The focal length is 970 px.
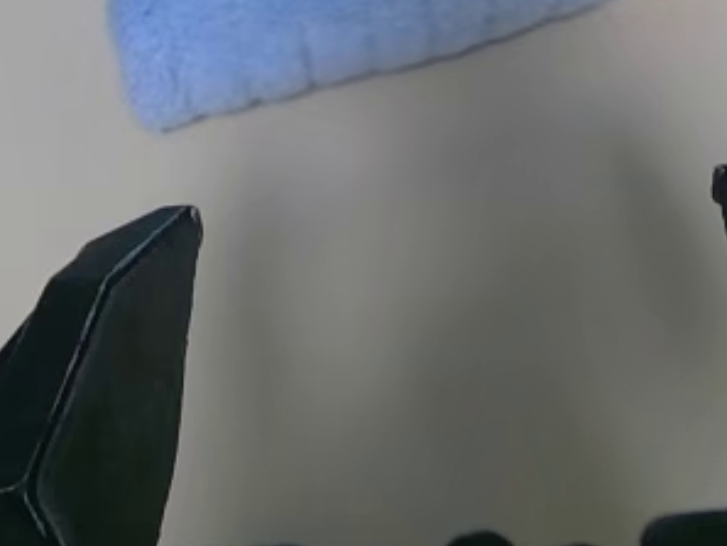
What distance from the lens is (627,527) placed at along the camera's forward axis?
162 mm

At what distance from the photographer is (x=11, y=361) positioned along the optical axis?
93 mm

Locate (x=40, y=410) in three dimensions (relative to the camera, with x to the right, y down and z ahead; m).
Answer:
(-0.029, 0.012, 0.087)

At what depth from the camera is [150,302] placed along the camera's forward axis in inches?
4.32

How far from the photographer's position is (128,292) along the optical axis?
0.104 metres

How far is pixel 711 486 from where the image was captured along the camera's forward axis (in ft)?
0.539

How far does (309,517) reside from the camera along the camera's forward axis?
16.3cm

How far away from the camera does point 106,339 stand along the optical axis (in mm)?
97

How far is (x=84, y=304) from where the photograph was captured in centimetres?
9.9

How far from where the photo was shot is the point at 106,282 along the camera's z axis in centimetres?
10.2
